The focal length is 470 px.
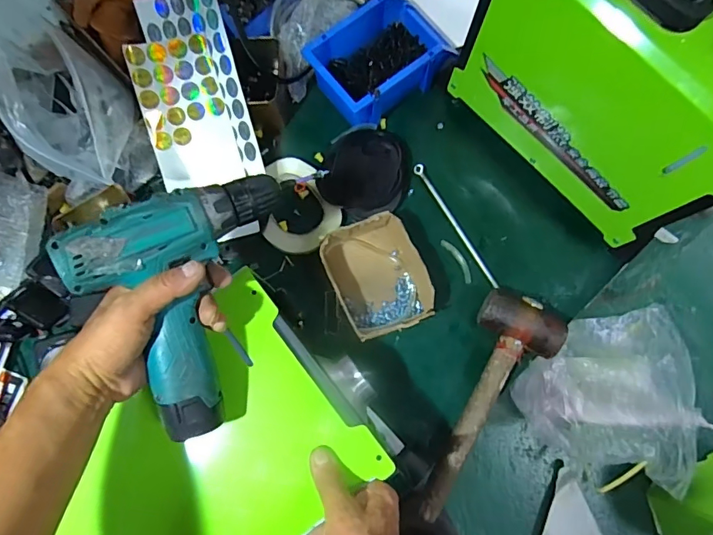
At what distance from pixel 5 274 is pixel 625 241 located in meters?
0.76

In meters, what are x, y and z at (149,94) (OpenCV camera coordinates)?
(-0.251, -0.209, 0.567)

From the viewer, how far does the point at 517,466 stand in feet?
4.08

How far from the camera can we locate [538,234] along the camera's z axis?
614 millimetres

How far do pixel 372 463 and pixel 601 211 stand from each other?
408mm

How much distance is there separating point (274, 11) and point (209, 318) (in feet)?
1.50

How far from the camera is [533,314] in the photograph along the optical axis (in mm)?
543

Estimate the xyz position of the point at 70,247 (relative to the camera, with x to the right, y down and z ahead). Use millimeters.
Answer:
(-210, -14, 343)

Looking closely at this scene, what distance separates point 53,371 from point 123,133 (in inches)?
11.91

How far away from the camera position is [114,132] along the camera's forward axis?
528 mm

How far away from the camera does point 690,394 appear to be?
3.337 ft

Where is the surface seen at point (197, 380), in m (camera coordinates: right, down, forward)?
(-0.132, 0.094, 0.387)

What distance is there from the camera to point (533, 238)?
612 mm

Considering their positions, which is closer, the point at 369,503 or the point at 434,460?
the point at 369,503

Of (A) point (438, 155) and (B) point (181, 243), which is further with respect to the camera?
(A) point (438, 155)

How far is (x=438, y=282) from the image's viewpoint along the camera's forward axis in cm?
61.5

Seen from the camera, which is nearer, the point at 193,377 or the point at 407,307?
the point at 193,377

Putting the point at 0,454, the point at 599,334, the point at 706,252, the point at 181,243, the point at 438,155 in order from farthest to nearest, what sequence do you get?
1. the point at 706,252
2. the point at 599,334
3. the point at 438,155
4. the point at 181,243
5. the point at 0,454

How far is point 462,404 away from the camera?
57.8cm

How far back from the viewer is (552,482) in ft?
3.98

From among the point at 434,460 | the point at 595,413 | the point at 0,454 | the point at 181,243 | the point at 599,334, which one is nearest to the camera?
the point at 0,454

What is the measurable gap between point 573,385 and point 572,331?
22.7 centimetres

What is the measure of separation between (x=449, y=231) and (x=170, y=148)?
369 millimetres
